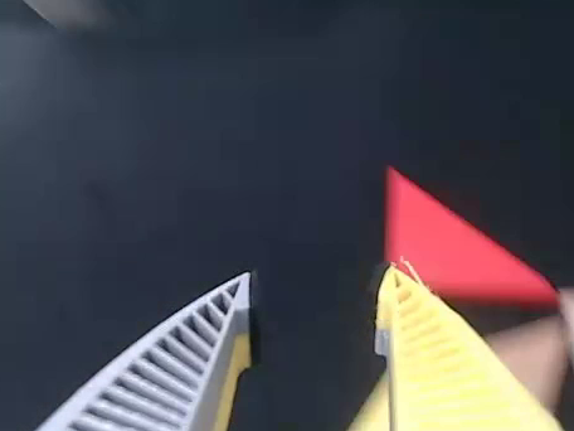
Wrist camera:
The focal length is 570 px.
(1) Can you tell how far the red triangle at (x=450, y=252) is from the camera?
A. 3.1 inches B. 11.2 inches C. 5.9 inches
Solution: B. 11.2 inches
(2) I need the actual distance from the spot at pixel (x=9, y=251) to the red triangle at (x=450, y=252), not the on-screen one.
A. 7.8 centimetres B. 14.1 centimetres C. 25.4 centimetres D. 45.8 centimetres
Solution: C. 25.4 centimetres
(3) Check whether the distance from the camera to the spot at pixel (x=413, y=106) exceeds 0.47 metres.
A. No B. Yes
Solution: A. No
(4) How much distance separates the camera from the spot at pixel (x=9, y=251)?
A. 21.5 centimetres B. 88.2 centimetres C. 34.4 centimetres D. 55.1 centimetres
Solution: C. 34.4 centimetres
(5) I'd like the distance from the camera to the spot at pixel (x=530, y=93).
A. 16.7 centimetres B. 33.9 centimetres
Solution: B. 33.9 centimetres
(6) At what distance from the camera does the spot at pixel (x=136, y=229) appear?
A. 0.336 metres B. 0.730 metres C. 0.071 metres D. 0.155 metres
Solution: A. 0.336 metres
